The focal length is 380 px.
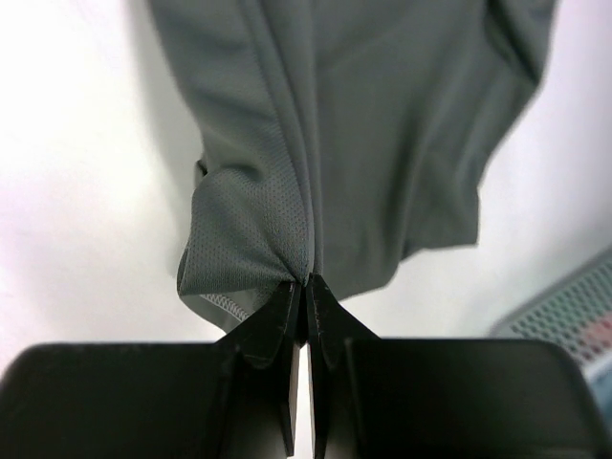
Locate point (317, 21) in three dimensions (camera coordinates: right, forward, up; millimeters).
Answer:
(10, 232, 128)

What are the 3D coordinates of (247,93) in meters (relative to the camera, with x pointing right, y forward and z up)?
(-0.028, 0.187, 0.067)

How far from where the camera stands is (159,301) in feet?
0.841

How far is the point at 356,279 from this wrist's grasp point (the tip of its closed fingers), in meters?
0.169

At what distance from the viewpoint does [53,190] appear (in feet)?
0.685

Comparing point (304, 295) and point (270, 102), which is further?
point (270, 102)

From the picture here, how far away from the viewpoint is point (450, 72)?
0.280 m

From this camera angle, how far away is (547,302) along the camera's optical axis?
401mm

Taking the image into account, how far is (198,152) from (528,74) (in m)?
0.265

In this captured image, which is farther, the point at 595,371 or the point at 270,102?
the point at 595,371

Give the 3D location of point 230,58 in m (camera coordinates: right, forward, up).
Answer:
(-0.036, 0.187, 0.085)

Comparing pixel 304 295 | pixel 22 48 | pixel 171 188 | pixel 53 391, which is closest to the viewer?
pixel 53 391

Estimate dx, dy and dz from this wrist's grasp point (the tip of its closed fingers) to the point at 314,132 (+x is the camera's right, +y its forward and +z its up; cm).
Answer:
(0.8, 10.0, 8.4)

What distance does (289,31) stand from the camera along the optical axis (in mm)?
215

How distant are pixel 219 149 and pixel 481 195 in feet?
0.802

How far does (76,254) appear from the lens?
0.226 meters

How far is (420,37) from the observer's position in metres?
0.265

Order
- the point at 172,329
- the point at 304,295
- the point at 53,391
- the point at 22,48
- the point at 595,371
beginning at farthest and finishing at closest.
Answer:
the point at 595,371 > the point at 172,329 > the point at 22,48 > the point at 304,295 > the point at 53,391

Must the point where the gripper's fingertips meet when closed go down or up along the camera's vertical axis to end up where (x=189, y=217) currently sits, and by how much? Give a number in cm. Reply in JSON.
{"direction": "up", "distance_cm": 2.8}

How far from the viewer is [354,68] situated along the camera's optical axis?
256 millimetres

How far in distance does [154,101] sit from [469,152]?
0.240 metres

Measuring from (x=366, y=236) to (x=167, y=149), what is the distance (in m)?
0.162

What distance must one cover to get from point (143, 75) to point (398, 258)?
0.229 meters

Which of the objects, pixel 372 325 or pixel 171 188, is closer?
pixel 171 188

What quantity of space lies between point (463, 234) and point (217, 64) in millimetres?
252

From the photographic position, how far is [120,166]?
0.712ft

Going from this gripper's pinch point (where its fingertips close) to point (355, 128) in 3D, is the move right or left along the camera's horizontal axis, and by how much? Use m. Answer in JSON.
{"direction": "right", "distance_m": 0.038}
